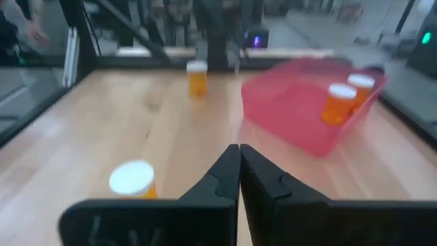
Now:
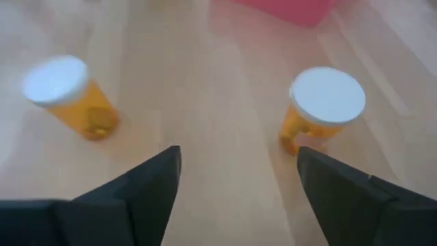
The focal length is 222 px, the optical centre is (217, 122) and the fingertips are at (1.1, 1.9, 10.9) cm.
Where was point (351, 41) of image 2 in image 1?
[354, 174]
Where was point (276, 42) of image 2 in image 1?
[291, 165]
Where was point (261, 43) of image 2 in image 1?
[278, 163]
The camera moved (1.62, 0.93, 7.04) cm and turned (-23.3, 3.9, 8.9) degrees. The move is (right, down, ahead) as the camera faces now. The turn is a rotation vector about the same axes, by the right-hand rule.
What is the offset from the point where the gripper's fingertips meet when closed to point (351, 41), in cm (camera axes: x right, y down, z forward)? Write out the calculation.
In image 1: (354, 174)
Lens distortion: small, but the parallax is too slight for a reliable depth
Estimated depth ≈ 26.6 cm
Right of the camera ≈ 16.2 cm
Down from the camera ≈ -9.9 cm
From the fingertips = (right, down, depth) − fingertips = (16.2, -9.9, 26.6) − (1.1, 1.9, 10.9) = (15.1, -11.8, 15.7) cm
If I closed now, would that point be between the fingertips? no
